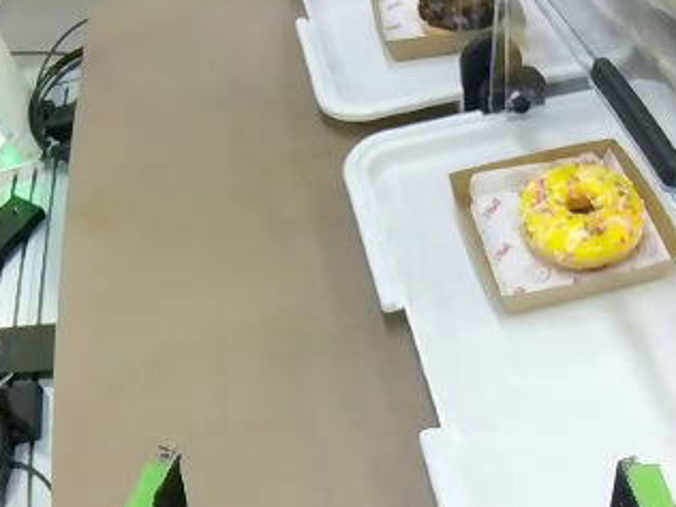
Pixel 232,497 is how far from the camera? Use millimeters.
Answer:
~488 mm
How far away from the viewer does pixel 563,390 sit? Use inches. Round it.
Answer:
~19 in
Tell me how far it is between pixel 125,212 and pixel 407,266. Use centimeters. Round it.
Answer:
~26 cm
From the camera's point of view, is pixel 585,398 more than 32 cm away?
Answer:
yes
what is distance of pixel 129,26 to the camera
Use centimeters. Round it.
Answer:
~89 cm
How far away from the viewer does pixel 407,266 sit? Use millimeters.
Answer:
~581 mm
